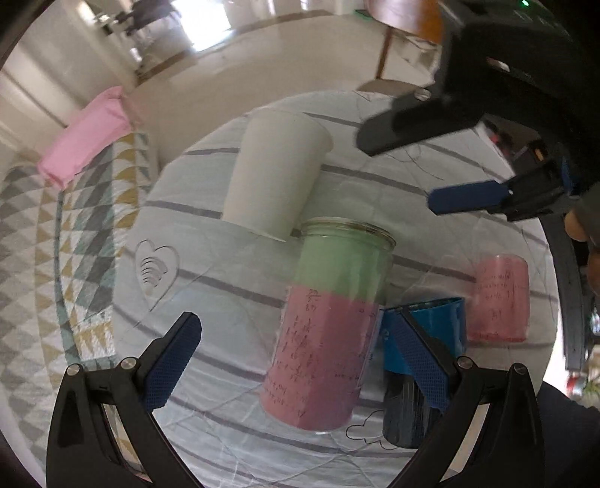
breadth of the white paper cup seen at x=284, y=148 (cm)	6
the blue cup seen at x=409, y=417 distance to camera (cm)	11
